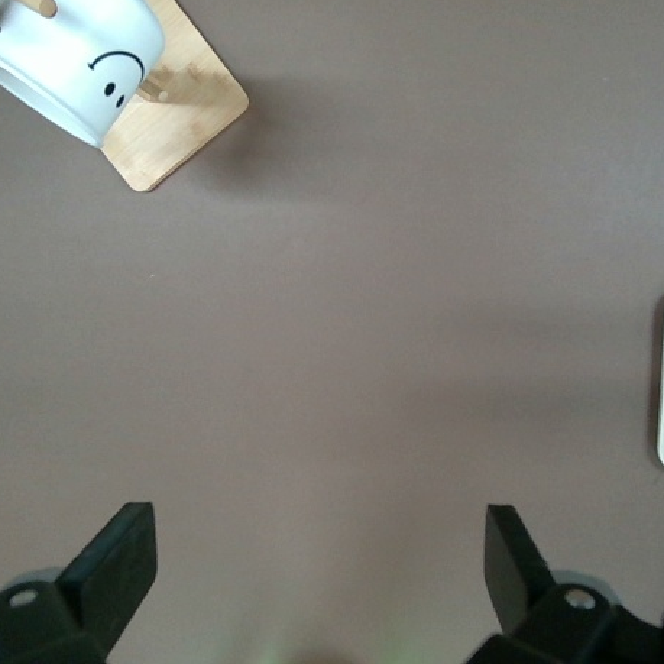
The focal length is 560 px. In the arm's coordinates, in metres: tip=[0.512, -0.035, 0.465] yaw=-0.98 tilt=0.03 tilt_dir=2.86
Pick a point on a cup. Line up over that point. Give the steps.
Cup: at (77, 64)
Where the gripper would land: (358, 332)
Error right in the image ≈ -0.154 m
Error up in the image ≈ 0.198 m
Image right, in the arm's axes = (cos(yaw), sin(yaw)) = (cos(-0.98), sin(-0.98)) = (0.557, -0.830)
Image up, in the arm's axes = (-sin(yaw), cos(yaw)) = (0.830, 0.557)
Move = error right * image right + error up * image up = -0.154 * (0.557, -0.830) + 0.198 * (0.830, 0.557) = (0.079, 0.238) m
Goal = tip + move = (0.512, -0.035) + (0.079, 0.238) = (0.591, 0.203) m
Distance to move = sqrt(0.079^2 + 0.238^2) = 0.251 m
Lined up before the move (within 0.02 m)? 0.251 >= 0.02, so no
